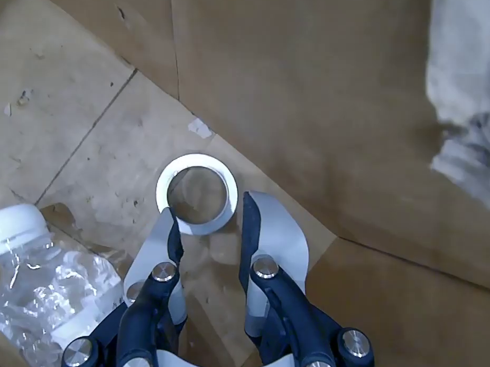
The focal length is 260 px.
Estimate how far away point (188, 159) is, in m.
0.165
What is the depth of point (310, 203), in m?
0.165
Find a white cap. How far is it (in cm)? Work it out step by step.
Pixel: (7, 228)
Endpoints: (2, 209), (19, 246)
Apparent span = √((19 - 2)² + (246 - 209)²) = 41 px
Physical span ≈ 2.0 cm
Distance from the camera = focal length · physical span / apparent span = 260 · 2.0 / 41 = 12.7 cm
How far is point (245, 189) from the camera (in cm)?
17.7
